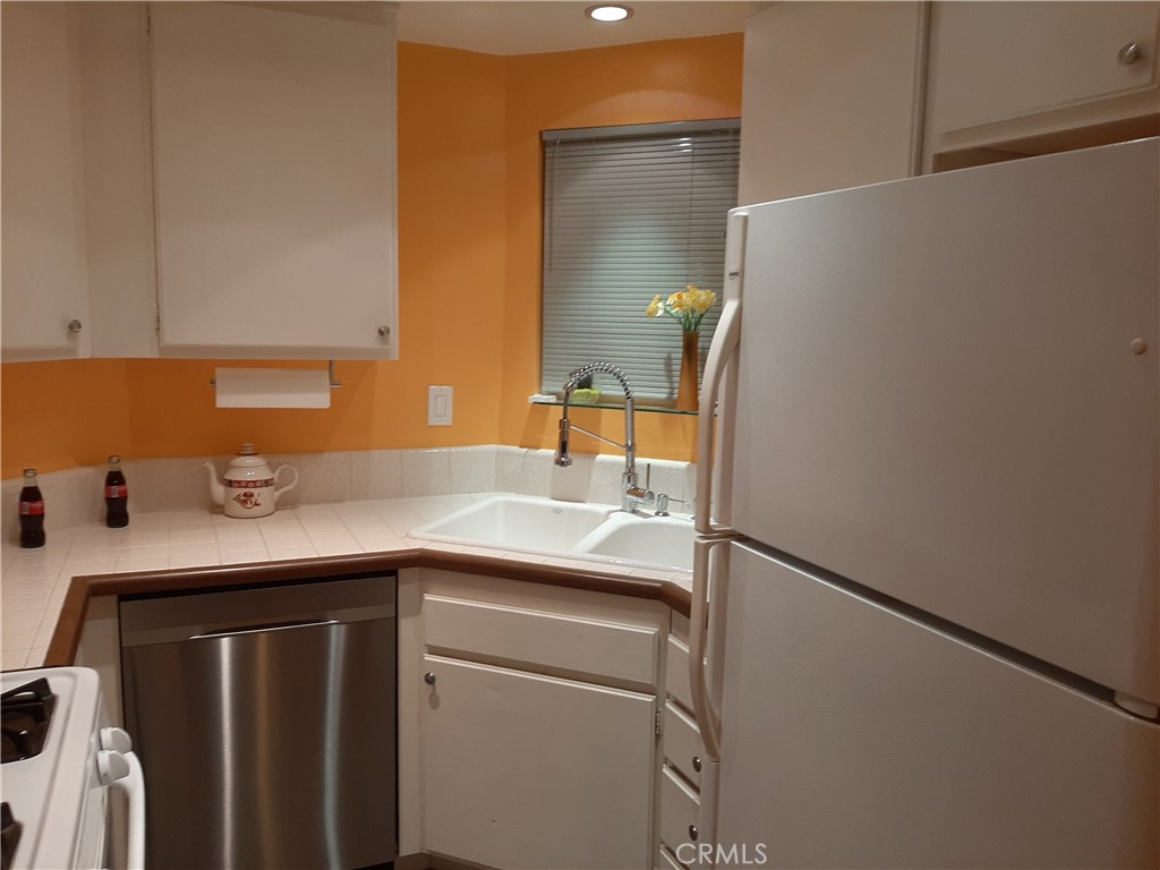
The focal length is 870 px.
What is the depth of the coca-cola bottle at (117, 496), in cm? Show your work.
Edges: (113, 456), (118, 528)
Real size ≈ 19.7 cm
Size in the image = √((118 - 113)² + (528 - 456)²) = 72 px
Distance from the camera = focal length · real size / size in the image = 870 · 19.7 / 72 = 238.0 cm
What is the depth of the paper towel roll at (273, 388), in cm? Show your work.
Edges: (214, 388), (331, 389)
Real size ≈ 31.3 cm
Size in the image = √((331 - 214)² + (389 - 388)²) = 117 px
Distance from the camera = focal length · real size / size in the image = 870 · 31.3 / 117 = 232.7 cm
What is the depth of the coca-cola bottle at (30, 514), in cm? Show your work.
Edges: (30, 469), (33, 548)
Real size ≈ 19.7 cm
Size in the image = √((33 - 30)² + (548 - 469)²) = 79 px
Distance from the camera = focal length · real size / size in the image = 870 · 19.7 / 79 = 216.9 cm
